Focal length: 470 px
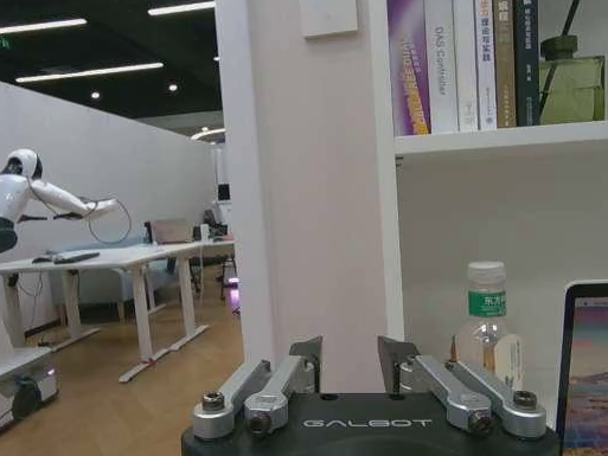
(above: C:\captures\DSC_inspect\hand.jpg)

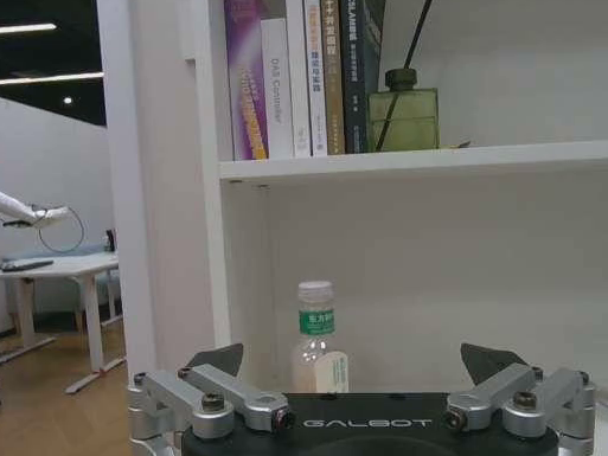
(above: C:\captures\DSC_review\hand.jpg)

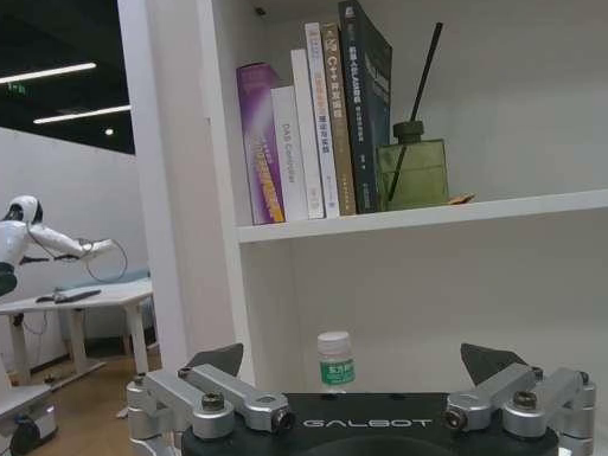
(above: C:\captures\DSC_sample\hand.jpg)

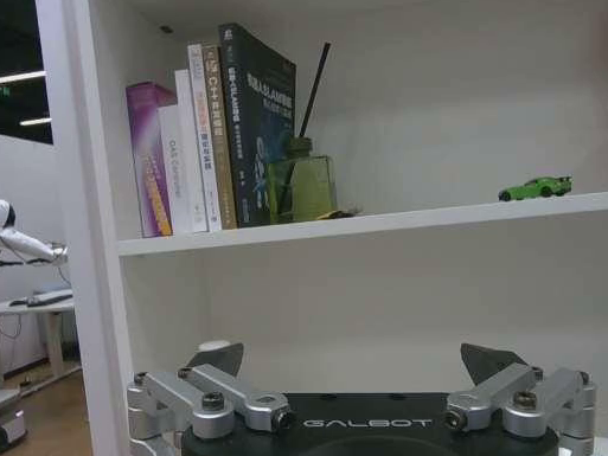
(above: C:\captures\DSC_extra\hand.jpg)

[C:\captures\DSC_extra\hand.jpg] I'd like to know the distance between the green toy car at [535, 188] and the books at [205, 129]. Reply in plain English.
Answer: I get 0.41 m.
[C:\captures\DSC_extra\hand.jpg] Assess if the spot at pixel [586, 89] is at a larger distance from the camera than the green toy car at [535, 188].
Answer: yes
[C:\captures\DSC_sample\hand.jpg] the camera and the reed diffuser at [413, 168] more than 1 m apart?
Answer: no
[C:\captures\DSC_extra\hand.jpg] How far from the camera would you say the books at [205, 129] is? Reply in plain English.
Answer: Its depth is about 0.60 m.
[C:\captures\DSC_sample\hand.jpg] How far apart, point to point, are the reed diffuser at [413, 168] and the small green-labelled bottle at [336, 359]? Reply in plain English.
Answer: Straight line: 0.27 m.
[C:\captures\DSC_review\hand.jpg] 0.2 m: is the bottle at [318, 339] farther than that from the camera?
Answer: yes
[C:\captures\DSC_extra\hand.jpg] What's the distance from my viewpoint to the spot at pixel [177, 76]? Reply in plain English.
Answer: 0.61 m or so.
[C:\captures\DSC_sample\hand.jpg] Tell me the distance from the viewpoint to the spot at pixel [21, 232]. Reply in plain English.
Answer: Maybe 2.73 m.
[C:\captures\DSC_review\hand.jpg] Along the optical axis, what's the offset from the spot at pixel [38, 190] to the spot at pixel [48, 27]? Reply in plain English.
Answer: 1.44 m farther.
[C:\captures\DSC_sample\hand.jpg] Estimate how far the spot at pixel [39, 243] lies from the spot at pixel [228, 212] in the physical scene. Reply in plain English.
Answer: The distance is about 2.62 m.
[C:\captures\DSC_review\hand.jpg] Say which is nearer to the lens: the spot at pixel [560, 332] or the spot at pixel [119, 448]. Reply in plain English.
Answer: The spot at pixel [560, 332] is closer to the camera.
